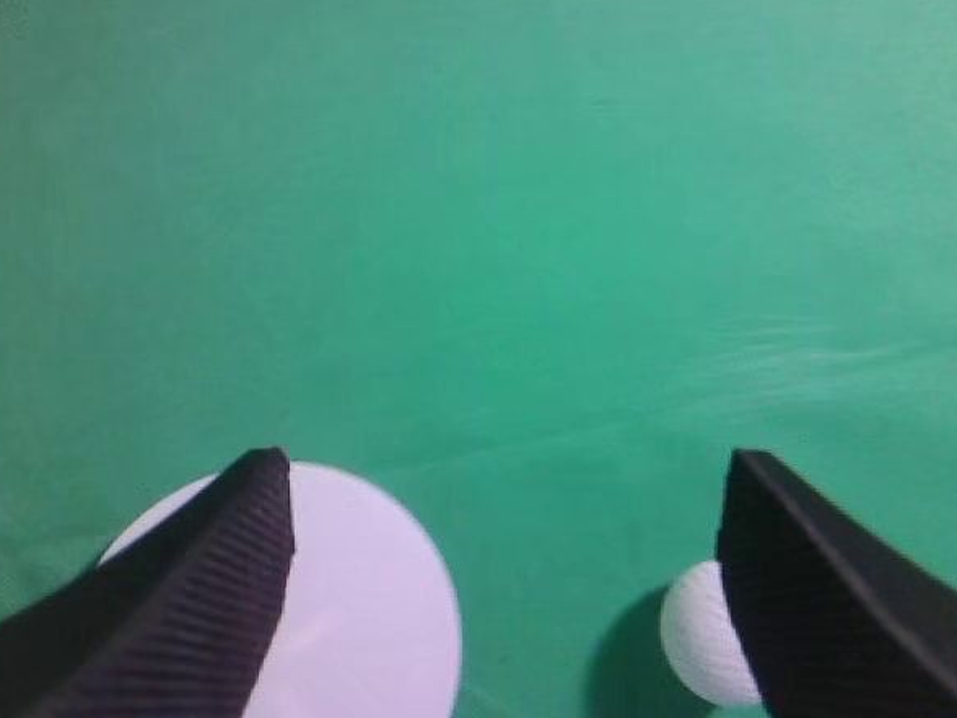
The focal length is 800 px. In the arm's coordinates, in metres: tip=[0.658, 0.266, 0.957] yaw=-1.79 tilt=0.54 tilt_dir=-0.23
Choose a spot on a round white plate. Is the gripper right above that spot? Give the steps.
Round white plate: at (365, 645)
Going straight down, the gripper lands at: (503, 472)
Error right in the picture ≈ -0.043 m
Error up in the picture ≈ -0.054 m
Picture right, in the arm's axes = (cos(yaw), sin(yaw)) = (cos(-1.79), sin(-1.79)) = (-0.217, -0.976)
Picture up, in the arm's axes = (-sin(yaw), cos(yaw)) = (0.976, -0.217)
Move = error right × picture right + error up × picture up = -0.043 × (-0.217, -0.976) + (-0.054) × (0.976, -0.217) = (-0.043, 0.054) m
Target = tip + move = (0.658, 0.266) + (-0.043, 0.054) = (0.615, 0.320) m
Distance to move = √((-0.043)² + 0.054²) = 0.069 m
Lined up (within 0.02 m)? 0.069 ≥ 0.02, so no
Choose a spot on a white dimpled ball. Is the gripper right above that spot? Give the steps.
White dimpled ball: at (699, 637)
Going straight down, the gripper lands at: (503, 472)
Error right in the picture ≈ 0.055 m
Error up in the picture ≈ -0.043 m
Picture right, in the arm's axes = (cos(yaw), sin(yaw)) = (cos(-1.79), sin(-1.79)) = (-0.217, -0.976)
Picture up, in the arm's axes = (-sin(yaw), cos(yaw)) = (0.976, -0.217)
Move = error right × picture right + error up × picture up = 0.055 × (-0.217, -0.976) + (-0.043) × (0.976, -0.217) = (-0.054, -0.044) m
Target = tip + move = (0.658, 0.266) + (-0.054, -0.044) = (0.604, 0.222) m
Distance to move = √((-0.054)² + (-0.044)²) = 0.070 m
Lined up (within 0.02 m)? 0.070 ≥ 0.02, so no
